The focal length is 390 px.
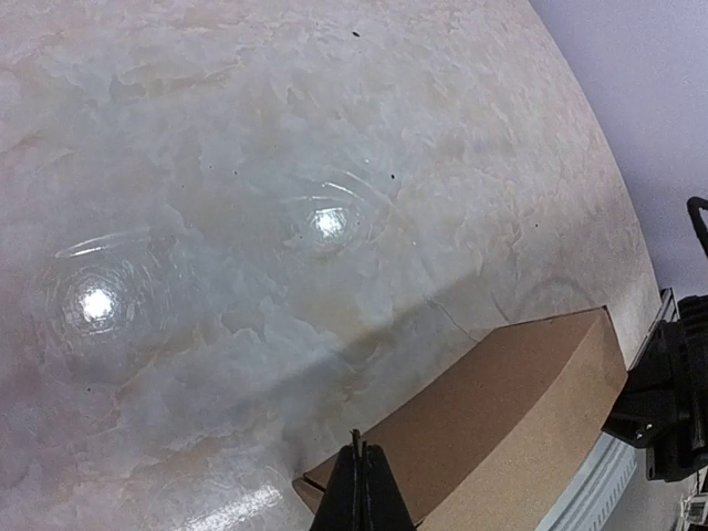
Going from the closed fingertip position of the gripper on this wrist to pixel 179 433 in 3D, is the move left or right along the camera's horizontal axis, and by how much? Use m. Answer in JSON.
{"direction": "left", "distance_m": 0.083}

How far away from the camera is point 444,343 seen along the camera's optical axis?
0.25 metres

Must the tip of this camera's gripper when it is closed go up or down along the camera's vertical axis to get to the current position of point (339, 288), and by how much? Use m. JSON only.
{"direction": "up", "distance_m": 0.039}

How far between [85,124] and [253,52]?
0.12 m

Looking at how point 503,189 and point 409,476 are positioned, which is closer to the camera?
point 409,476

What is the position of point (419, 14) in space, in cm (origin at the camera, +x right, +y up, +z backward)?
(6.4, 24.9, -32.9)

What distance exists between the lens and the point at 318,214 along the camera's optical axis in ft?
0.73

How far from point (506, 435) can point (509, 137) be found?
29.6cm

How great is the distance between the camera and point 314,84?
0.24 metres

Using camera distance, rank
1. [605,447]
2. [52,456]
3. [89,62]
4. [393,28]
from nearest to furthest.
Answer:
[52,456]
[89,62]
[393,28]
[605,447]

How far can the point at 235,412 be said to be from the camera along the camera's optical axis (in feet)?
0.57

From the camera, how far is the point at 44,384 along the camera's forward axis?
131 mm

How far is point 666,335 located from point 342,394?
21.4cm

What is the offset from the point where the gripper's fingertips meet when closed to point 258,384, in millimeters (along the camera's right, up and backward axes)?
(-49, -7, -88)

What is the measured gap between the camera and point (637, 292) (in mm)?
448

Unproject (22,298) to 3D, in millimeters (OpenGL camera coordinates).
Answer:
(-152, -15, -133)

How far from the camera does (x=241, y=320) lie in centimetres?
18.6

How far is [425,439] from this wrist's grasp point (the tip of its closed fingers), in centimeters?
8.7

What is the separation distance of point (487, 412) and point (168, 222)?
17.8cm

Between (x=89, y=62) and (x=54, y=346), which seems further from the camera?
(x=89, y=62)

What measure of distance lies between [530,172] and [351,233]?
22.6cm

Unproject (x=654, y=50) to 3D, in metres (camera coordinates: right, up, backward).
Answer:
(0.496, 0.358, -0.442)

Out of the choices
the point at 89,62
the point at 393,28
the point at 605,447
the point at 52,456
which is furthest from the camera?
the point at 605,447

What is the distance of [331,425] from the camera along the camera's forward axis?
196 millimetres

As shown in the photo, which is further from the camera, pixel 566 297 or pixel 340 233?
pixel 566 297

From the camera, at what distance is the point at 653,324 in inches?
18.35

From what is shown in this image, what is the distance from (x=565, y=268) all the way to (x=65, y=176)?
403 millimetres
